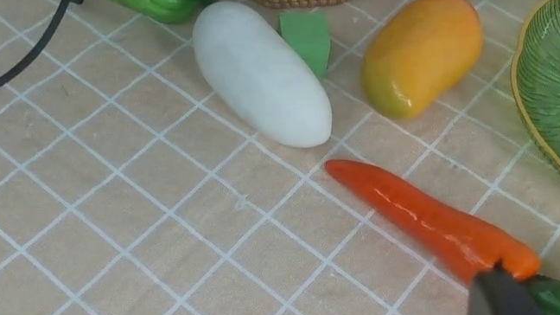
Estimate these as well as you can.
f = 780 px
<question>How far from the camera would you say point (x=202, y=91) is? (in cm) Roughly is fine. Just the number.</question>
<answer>56</answer>
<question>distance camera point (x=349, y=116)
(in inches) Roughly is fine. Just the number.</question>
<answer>22</answer>
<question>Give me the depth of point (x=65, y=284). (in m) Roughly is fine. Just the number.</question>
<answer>0.46</answer>
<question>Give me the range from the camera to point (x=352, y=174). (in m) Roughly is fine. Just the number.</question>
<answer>0.51</answer>
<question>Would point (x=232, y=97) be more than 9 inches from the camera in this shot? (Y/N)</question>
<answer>Y.</answer>
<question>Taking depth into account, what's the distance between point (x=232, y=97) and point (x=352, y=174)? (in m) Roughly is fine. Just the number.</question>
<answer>0.10</answer>
